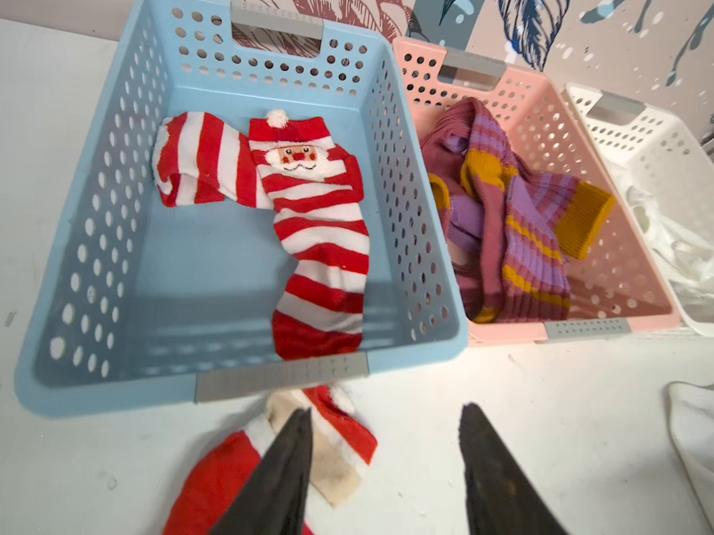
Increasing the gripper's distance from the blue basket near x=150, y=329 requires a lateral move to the right.
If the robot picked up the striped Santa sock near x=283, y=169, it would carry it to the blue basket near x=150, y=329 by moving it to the left in the frame.
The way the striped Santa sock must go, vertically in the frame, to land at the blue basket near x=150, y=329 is down.
